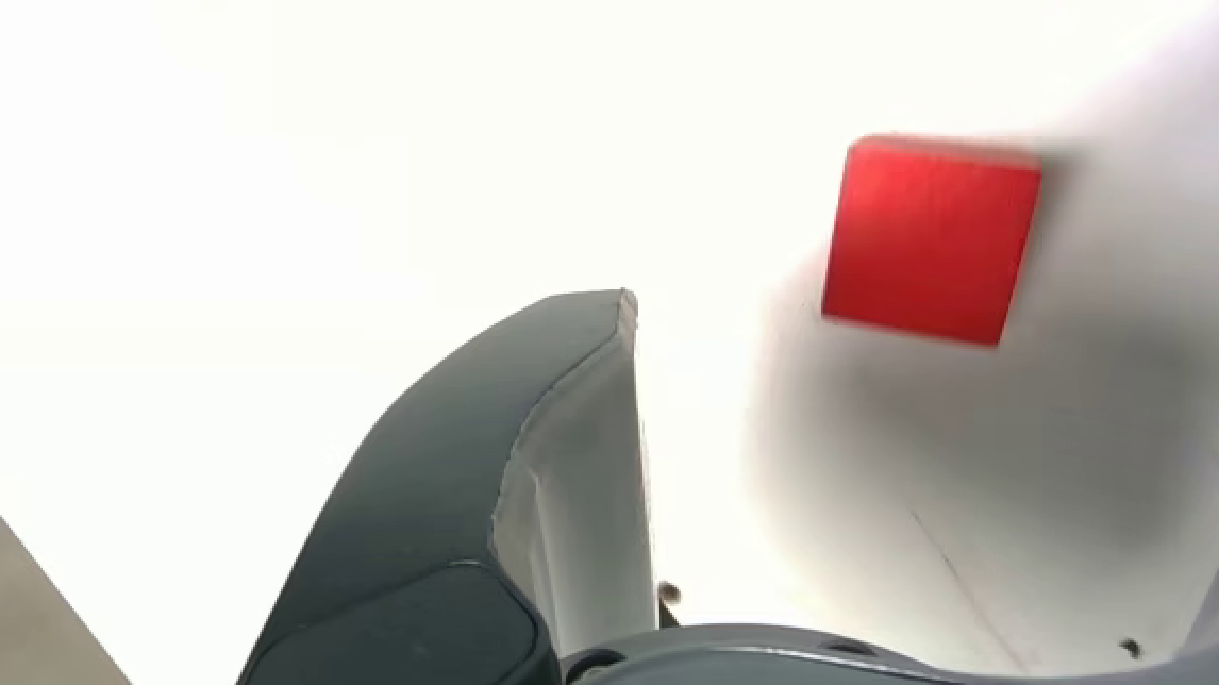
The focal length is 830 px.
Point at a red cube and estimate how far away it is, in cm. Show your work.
Position in the image: (934, 239)
Edges: (836, 219), (1025, 250)
Size in pixels = √((1025 - 836)² + (250 - 219)²) = 192 px
True size ≈ 4.0 cm
Distance = focal length · true size / size in pixels = 830 · 4.0 / 192 = 17.3 cm
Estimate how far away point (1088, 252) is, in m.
0.206
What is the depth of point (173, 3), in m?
0.272
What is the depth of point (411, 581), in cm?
7.5
